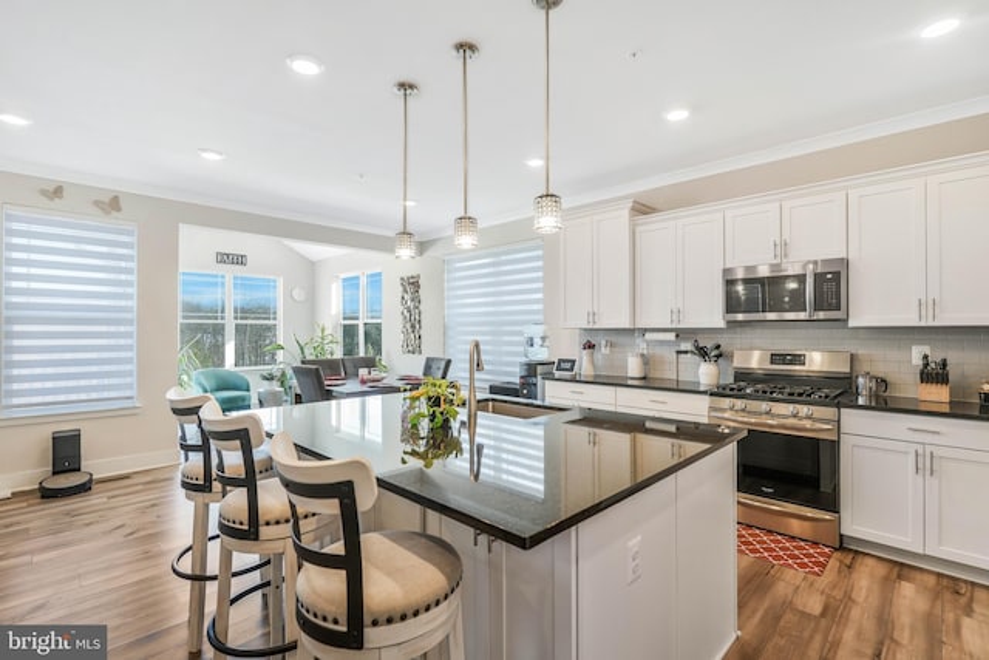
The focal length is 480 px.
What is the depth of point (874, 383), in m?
3.148
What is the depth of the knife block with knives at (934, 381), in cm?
293.0
